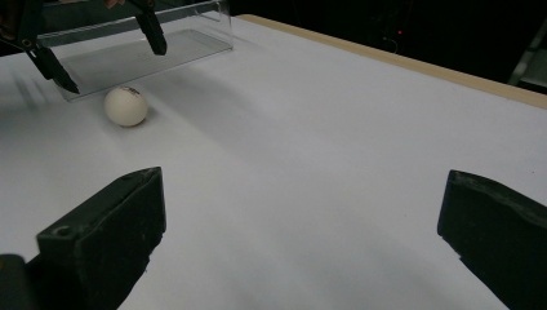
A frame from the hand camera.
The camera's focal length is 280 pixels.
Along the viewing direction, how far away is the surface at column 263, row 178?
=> Approximately 234 mm
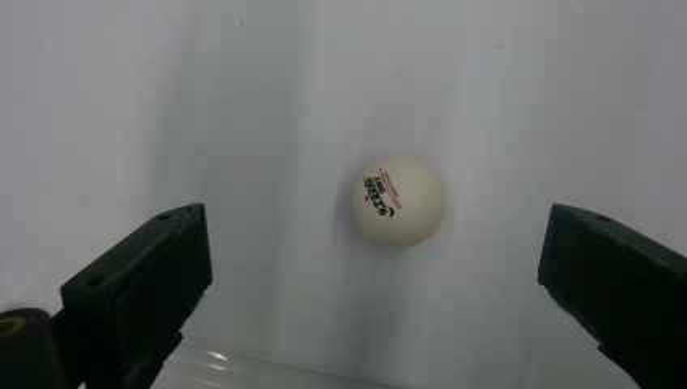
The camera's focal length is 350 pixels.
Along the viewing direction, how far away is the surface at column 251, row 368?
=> Approximately 197 mm
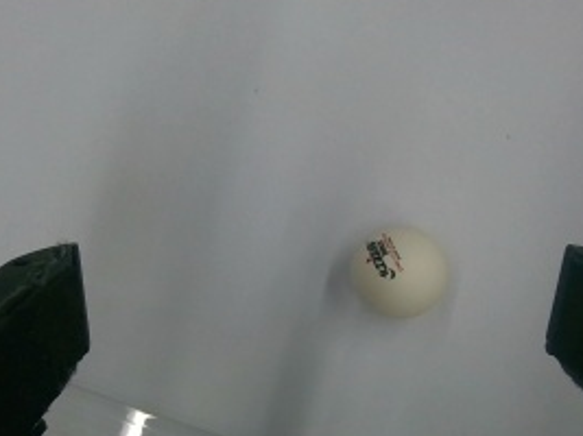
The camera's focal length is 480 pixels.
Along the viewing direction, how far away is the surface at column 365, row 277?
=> Approximately 196 mm
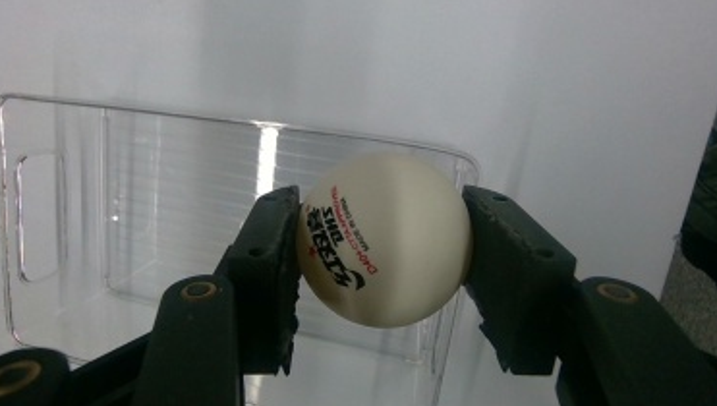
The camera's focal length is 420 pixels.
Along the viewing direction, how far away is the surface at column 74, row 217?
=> Approximately 327 mm
